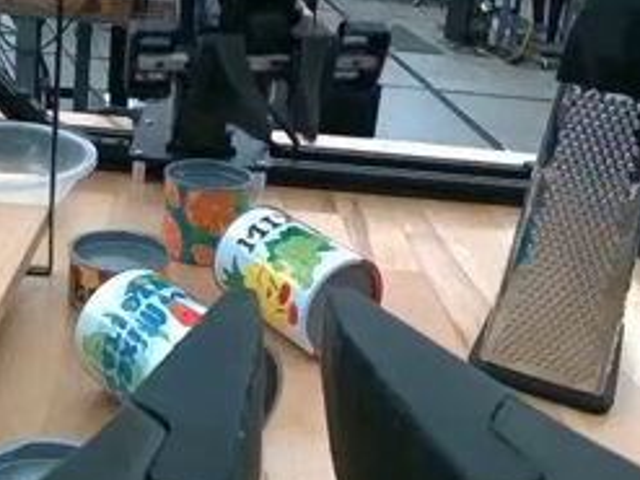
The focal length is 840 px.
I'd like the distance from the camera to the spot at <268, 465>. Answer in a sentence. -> The spot at <268, 465> appears at a camera distance of 39.5 centimetres.
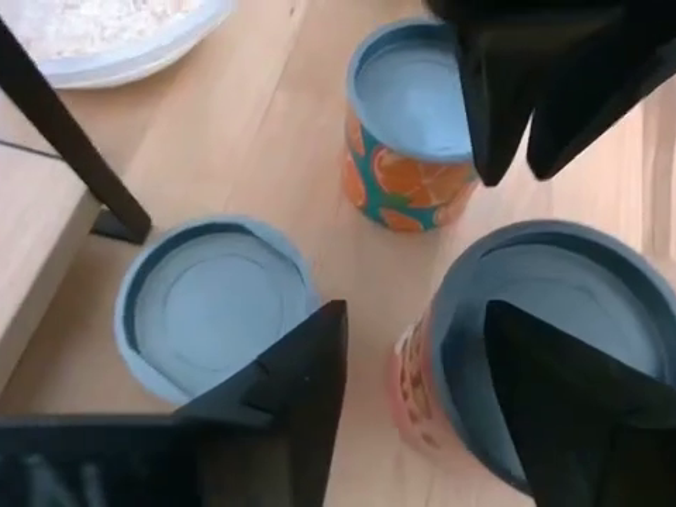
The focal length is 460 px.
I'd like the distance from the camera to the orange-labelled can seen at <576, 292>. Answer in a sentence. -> The orange-labelled can seen at <576, 292> appears at a camera distance of 11.3 centimetres.
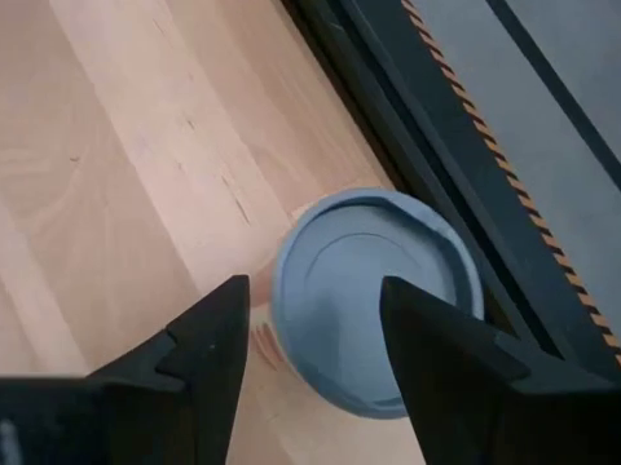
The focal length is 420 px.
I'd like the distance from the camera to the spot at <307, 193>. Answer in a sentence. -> The spot at <307, 193> appears at a camera distance of 18.8 centimetres.
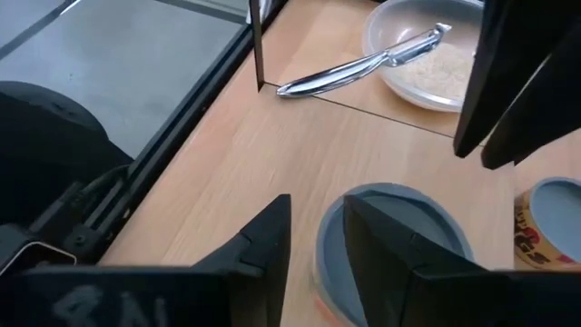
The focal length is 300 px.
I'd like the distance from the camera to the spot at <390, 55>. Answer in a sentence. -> The spot at <390, 55> appears at a camera distance of 24.7 centimetres.
